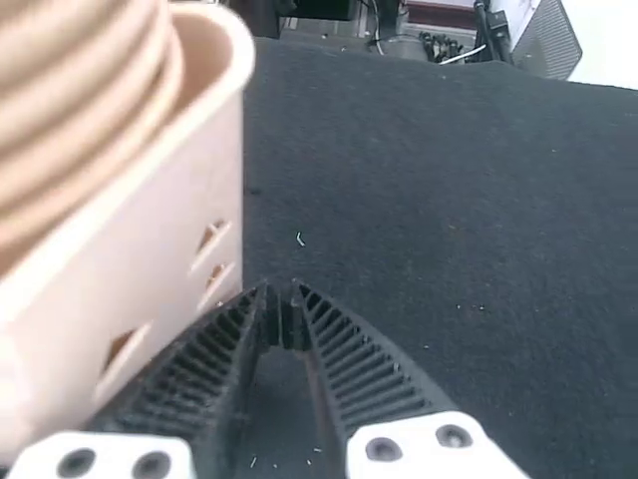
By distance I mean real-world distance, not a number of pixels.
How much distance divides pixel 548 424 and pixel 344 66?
243mm

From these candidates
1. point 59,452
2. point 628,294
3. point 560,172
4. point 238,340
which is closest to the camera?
point 59,452

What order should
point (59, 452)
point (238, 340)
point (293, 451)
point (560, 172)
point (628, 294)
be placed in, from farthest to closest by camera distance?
point (560, 172) → point (628, 294) → point (293, 451) → point (238, 340) → point (59, 452)

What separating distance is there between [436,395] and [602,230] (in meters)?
0.22

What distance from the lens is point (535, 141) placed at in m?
0.29

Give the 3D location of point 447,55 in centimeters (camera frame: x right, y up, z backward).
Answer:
(39.9, 52.8, -135.7)

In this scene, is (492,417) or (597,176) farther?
(597,176)

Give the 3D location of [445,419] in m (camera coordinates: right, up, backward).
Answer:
(0.023, -0.033, -0.080)

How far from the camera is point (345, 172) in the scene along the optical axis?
10.43 inches

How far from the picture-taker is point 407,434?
77mm

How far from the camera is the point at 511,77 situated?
31.7cm

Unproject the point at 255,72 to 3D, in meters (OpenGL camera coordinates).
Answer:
(-0.039, 0.108, -0.306)

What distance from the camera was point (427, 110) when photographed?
295 millimetres

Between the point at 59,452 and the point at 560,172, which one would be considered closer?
the point at 59,452

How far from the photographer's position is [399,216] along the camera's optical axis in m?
0.25

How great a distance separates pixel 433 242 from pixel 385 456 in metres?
0.18

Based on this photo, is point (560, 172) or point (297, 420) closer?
point (297, 420)

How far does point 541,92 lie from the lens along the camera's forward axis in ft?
1.02

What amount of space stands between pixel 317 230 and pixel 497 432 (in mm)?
125

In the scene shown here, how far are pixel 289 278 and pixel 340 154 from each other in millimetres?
89

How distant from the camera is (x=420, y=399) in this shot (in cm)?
8.8

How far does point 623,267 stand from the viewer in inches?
9.47

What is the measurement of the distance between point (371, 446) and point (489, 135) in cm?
25.3
